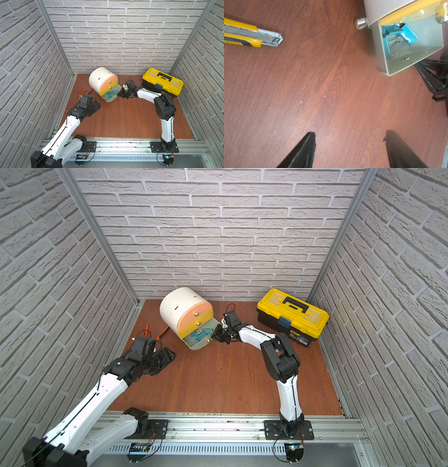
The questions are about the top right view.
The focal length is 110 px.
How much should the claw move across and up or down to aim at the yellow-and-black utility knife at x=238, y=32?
149 millimeters left and 64 millimeters up
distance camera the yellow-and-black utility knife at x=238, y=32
146 millimeters
